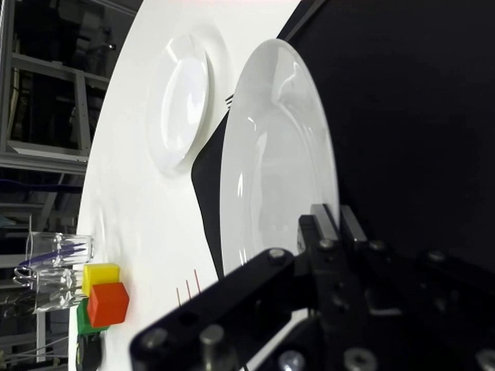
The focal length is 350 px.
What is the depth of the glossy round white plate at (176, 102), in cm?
47.8
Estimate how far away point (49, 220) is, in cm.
323.4
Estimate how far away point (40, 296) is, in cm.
60.4
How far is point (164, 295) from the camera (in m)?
0.49
